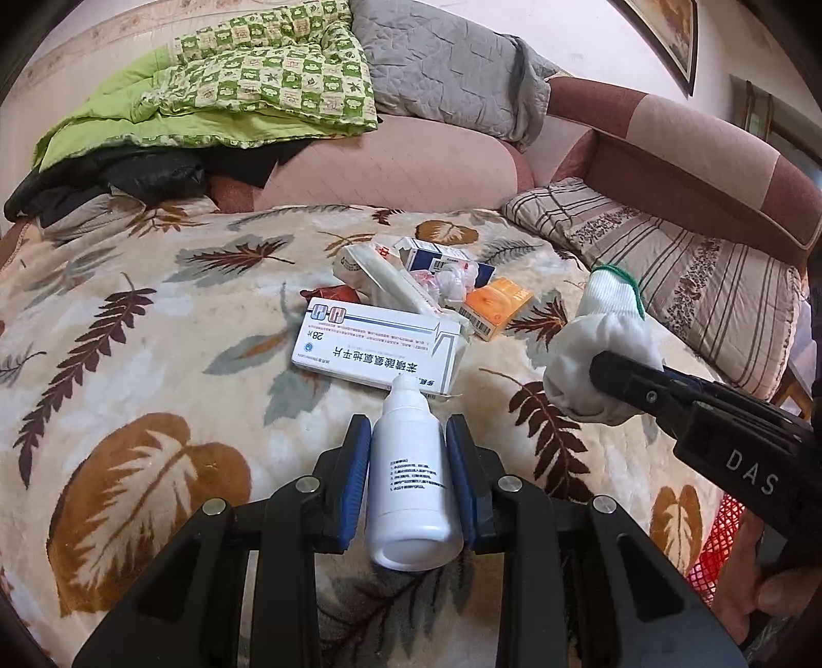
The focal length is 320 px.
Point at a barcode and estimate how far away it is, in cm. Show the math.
Location: (486, 330)
Edges: (460, 309), (489, 333)
Apparent span = √((489 - 460)² + (333 - 309)²) = 38 px
Physical span ≈ 3.7 cm
Distance from the camera = focal length × physical span / apparent span = 320 × 3.7 / 38 = 31.2 cm
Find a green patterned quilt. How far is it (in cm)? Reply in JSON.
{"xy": [318, 79], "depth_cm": 41.1}
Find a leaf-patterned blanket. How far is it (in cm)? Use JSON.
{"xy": [152, 393], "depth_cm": 16.0}
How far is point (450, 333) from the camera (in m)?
0.207
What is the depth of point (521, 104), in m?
0.666
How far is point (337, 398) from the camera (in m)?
0.206
